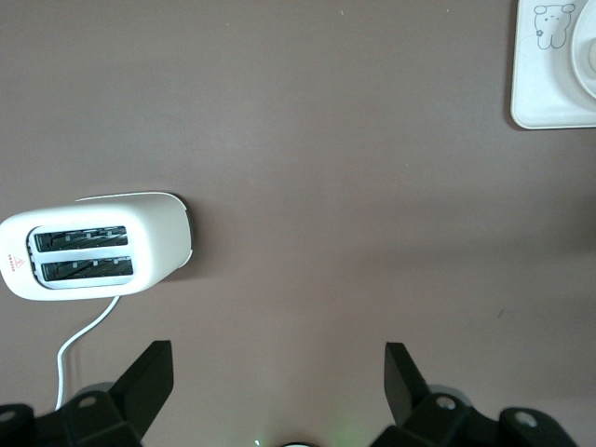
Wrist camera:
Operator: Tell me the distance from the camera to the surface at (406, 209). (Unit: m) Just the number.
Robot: 0.610
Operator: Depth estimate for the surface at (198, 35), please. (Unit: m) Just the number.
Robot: 0.575
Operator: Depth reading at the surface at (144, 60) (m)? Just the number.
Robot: 0.584
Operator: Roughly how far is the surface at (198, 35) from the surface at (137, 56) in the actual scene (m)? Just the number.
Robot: 0.107
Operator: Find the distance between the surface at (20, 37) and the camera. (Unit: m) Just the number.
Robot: 0.586
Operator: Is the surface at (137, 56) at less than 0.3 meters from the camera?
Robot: no
